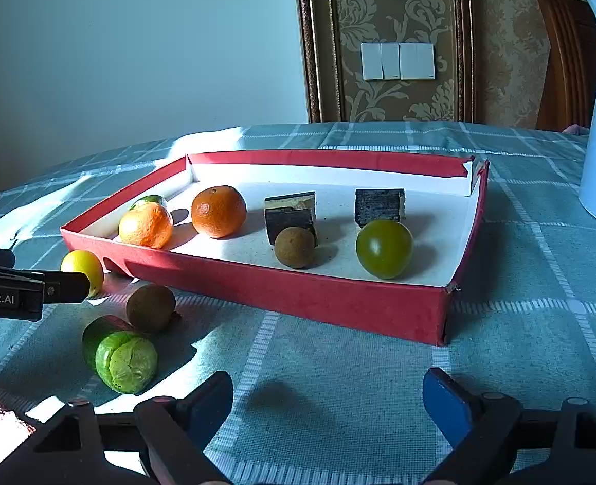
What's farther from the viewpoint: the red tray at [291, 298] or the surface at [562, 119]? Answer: My answer is the surface at [562, 119].
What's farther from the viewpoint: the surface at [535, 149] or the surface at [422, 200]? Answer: My answer is the surface at [535, 149].
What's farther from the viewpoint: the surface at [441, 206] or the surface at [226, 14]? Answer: My answer is the surface at [226, 14].
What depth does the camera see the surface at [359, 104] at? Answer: I'd estimate 84.6 centimeters.
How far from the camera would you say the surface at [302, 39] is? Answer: The camera is 76.7 centimeters from the surface at [302, 39].
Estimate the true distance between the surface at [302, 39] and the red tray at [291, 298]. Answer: Close to 74.3 centimeters.
